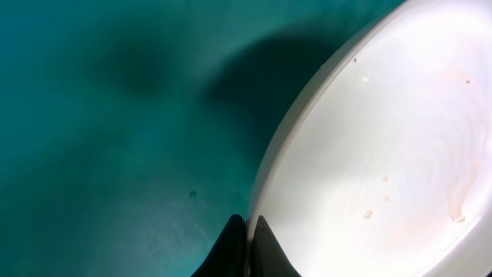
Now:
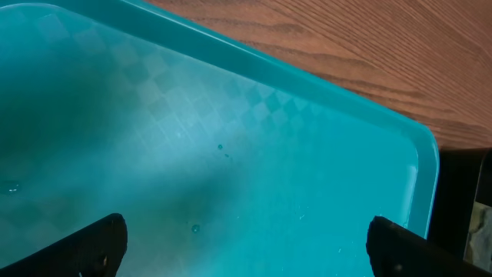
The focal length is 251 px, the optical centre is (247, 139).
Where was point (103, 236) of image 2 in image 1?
on the gripper
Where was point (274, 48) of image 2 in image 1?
out of view
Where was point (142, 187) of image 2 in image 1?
[86, 24]
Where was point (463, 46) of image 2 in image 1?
out of view
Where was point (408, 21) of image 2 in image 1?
out of view
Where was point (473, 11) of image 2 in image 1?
out of view
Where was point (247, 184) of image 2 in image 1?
[219, 50]
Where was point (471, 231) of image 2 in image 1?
out of view
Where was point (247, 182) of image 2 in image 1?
[219, 48]
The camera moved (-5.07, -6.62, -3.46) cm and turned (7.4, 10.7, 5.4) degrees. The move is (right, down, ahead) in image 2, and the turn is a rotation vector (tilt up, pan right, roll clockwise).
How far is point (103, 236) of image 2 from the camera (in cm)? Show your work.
Same point in image 1: it moves with the camera, so can't triangulate
Depth by eye ~ 8.0 cm
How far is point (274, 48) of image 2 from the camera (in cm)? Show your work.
Same point in image 1: out of view, so can't triangulate
Depth by eye ~ 19.8 cm
